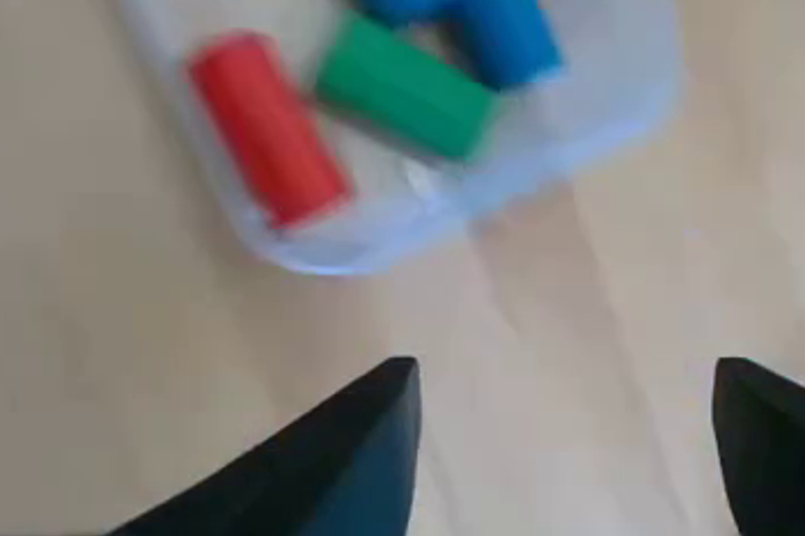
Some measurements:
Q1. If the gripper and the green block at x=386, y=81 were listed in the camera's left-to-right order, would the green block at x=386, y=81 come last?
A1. no

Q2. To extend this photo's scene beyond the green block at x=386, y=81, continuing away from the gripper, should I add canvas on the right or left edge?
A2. left

